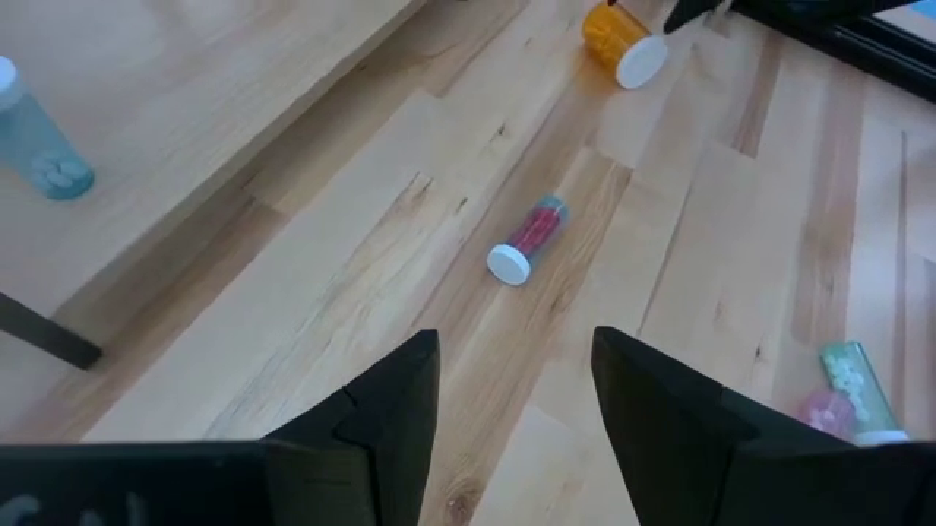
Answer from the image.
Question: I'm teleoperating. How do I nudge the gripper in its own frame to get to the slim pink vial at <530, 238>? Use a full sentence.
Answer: The TCP reaches the slim pink vial at <530, 238> after a tool-frame translation of 2.5 cm to the right, 2.8 cm down and 18.5 cm forward.

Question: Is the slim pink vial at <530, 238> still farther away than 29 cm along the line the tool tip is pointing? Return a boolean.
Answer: False

